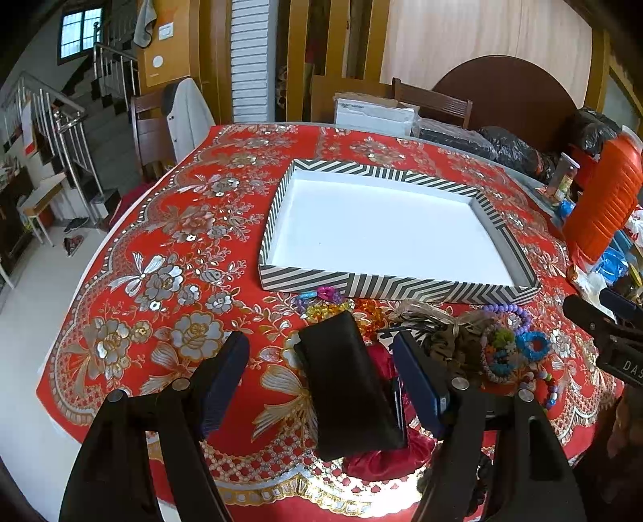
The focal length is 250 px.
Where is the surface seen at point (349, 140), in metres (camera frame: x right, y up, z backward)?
(0.066, 0.317, -0.544)

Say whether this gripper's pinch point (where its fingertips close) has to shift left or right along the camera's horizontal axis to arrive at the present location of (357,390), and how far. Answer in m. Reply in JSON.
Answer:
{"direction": "right", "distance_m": 0.023}

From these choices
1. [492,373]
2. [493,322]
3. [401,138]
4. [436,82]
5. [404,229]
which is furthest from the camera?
[436,82]

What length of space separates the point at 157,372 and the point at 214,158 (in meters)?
0.43

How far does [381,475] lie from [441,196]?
0.41 meters

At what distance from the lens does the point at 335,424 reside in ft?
0.44

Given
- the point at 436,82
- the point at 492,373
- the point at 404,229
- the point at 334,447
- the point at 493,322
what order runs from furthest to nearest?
the point at 436,82 > the point at 404,229 > the point at 493,322 > the point at 492,373 > the point at 334,447

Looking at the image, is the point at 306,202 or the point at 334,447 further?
the point at 306,202

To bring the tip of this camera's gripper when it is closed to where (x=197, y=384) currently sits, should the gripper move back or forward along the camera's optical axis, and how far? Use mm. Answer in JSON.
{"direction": "back", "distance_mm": 60}

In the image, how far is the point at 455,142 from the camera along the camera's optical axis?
66.4 centimetres

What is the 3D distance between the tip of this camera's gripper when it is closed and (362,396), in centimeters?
5.3

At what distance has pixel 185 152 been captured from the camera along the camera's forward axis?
3.064 ft

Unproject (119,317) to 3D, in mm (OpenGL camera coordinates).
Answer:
(-215, -51, -194)

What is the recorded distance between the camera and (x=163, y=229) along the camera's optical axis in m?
0.29

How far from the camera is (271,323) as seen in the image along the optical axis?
8.38 inches

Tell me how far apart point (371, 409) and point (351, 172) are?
0.33 meters

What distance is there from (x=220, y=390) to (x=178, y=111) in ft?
4.06

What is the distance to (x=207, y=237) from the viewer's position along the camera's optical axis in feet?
0.92

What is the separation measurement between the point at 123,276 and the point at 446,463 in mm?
334

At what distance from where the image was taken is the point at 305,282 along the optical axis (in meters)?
0.22

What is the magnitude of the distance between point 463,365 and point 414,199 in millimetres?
274

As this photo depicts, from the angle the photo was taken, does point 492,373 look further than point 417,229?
No

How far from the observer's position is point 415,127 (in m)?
0.67

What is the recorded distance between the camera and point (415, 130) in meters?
0.68

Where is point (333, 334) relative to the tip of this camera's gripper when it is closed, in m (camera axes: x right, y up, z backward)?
(0.009, -0.012, -0.045)

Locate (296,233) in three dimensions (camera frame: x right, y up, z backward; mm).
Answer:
(-30, 43, -291)

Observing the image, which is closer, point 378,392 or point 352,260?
point 378,392
